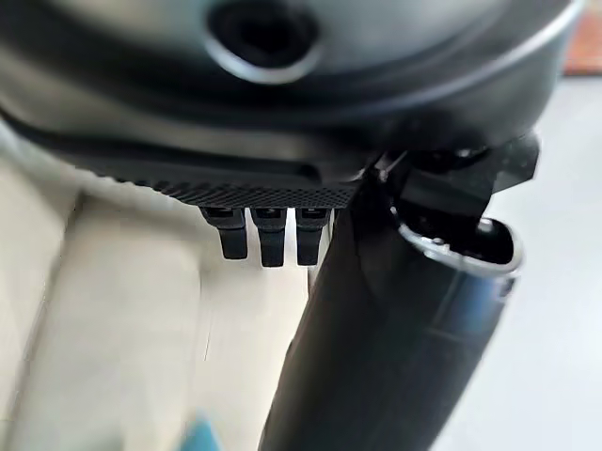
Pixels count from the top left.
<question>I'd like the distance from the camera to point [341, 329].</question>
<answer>7.2 cm.</answer>
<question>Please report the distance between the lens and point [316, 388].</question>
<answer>7.8 cm.</answer>
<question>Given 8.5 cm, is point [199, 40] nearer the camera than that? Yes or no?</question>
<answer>Yes.</answer>
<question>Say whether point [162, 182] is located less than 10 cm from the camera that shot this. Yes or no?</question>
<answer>Yes.</answer>
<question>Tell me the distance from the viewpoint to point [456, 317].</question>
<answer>6.0 cm.</answer>
